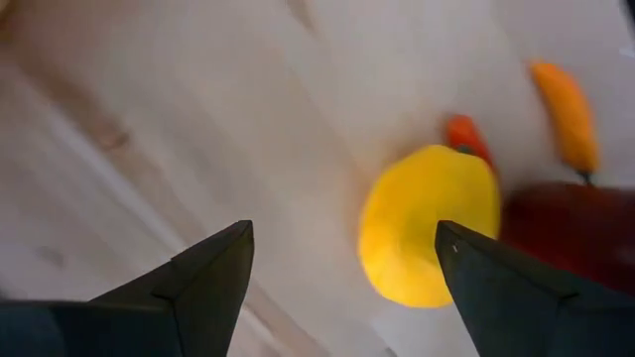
How far would my fingertips travel in a straight line to get to the dark red round fruit (meters)?
Answer: Roughly 0.090 metres
Point to the yellow oval fruit.
Answer: <427, 238>
